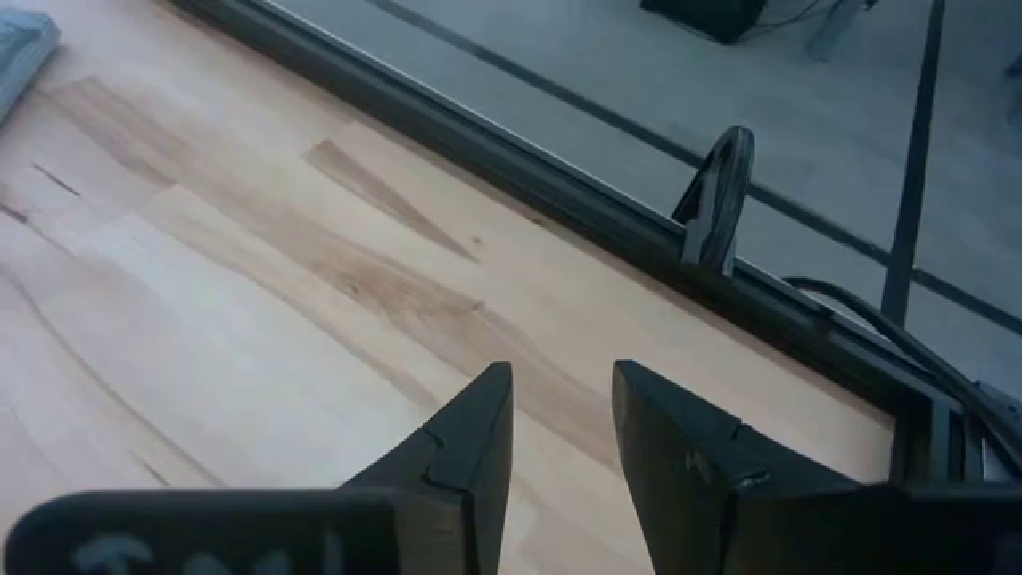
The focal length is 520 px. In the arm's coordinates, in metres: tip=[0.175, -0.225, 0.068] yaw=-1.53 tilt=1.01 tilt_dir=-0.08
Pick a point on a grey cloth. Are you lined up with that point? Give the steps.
Grey cloth: at (29, 34)
Going straight down, the gripper lands at: (493, 492)
Offset right in the picture ≈ -0.235 m
Offset up in the picture ≈ 0.197 m
Picture right, in the arm's axes = (cos(yaw), sin(yaw)) = (cos(-1.53), sin(-1.53)) = (0.041, -0.999)
Picture up, in the arm's axes = (-sin(yaw), cos(yaw)) = (0.999, 0.041)
Move = offset right × picture right + offset up × picture up = -0.235 × (0.041, -0.999) + 0.197 × (0.999, 0.041) = (0.187, 0.243) m
Target = tip + move = (0.175, -0.225) + (0.187, 0.243) = (0.362, 0.018) m
Length of the move = √(0.187² + 0.243²) = 0.307 m
Lined up (within 0.02 m)? 0.307 ≥ 0.02, so no
